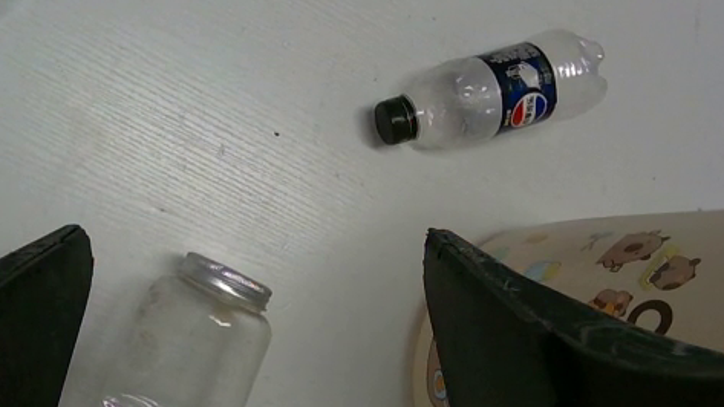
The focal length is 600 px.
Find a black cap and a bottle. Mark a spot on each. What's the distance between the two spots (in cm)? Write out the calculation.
Black cap: at (395, 113), depth ≈ 38.4 cm
Bottle: at (476, 98), depth ≈ 37.8 cm
Difference across the image ≈ 5.1 cm
Depth difference = 38.4 - 37.8 = 0.6 cm
Straight-line distance = √(difference across the image² + depth difference²) = √(5.1² + 0.6²) = 5.1 cm
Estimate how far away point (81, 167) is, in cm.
35.3
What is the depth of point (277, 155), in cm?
38.9
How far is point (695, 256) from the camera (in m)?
0.242
